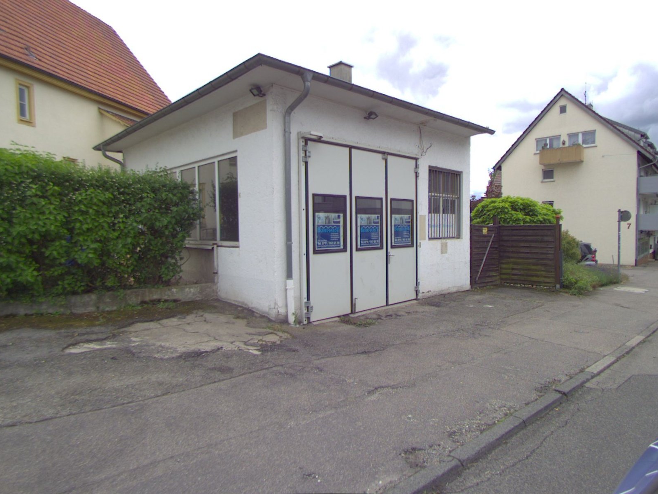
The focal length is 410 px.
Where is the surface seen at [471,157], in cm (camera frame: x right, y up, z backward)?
(402, 240, -1138)

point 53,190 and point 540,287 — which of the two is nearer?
point 53,190

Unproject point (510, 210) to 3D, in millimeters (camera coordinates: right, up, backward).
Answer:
(5958, 1155, -13290)

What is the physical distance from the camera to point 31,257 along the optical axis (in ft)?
23.6

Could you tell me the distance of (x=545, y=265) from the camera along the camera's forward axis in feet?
40.0

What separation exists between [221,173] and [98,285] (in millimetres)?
3044

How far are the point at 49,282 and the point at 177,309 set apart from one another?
2141 millimetres

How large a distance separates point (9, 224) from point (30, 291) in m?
1.12

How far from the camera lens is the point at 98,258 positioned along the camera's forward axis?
7.19m

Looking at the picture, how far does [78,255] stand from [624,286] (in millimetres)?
15330

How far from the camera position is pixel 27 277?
6.48m

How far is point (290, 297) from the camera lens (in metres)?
7.11

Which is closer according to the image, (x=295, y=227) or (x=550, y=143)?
(x=295, y=227)

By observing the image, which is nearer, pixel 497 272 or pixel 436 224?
pixel 436 224

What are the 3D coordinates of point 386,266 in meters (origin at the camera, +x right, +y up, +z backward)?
(1.25, -0.40, -8.82)

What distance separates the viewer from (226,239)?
830 centimetres

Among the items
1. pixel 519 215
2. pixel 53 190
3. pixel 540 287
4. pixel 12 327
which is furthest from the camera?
pixel 519 215

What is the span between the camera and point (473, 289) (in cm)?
1135

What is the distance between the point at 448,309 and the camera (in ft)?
28.1

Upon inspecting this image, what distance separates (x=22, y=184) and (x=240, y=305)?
400 centimetres

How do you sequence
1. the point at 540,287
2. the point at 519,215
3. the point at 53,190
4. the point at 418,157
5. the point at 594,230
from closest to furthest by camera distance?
the point at 53,190
the point at 418,157
the point at 540,287
the point at 519,215
the point at 594,230

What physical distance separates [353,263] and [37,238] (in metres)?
5.41

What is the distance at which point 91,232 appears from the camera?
712cm
